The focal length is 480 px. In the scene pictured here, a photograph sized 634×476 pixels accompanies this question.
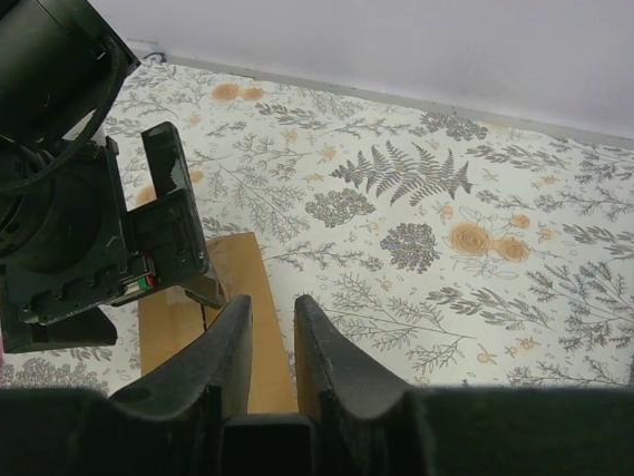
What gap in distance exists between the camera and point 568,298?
18.14 inches

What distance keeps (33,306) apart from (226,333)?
193mm

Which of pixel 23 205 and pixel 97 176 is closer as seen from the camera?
pixel 23 205

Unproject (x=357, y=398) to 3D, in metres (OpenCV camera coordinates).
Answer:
(0.006, 0.024, 0.073)

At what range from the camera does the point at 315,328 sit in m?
0.112

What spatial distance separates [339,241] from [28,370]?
13.12 inches

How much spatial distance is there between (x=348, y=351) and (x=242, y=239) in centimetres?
27.9

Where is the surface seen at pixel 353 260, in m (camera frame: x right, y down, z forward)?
(0.036, 0.023, 0.496)

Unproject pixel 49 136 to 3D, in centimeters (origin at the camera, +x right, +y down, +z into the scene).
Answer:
(-10.4, -3.9, 17.9)

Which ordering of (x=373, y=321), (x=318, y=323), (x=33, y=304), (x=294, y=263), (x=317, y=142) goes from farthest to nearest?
(x=317, y=142) → (x=294, y=263) → (x=373, y=321) → (x=33, y=304) → (x=318, y=323)

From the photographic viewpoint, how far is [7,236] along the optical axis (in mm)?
200

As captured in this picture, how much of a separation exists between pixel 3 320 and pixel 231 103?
0.461 meters

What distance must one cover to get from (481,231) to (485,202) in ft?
0.131

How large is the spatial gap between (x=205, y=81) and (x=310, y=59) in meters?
0.154

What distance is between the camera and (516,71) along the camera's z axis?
22.82 inches

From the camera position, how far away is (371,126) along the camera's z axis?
613mm

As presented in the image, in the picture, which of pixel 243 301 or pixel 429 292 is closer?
pixel 243 301

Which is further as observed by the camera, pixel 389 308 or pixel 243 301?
pixel 389 308

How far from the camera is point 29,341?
0.861ft

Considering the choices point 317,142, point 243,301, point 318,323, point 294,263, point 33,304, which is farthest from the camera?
point 317,142

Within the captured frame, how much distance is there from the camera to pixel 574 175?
0.549 metres

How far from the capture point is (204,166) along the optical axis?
0.588m

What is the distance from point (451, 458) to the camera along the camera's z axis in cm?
3.1
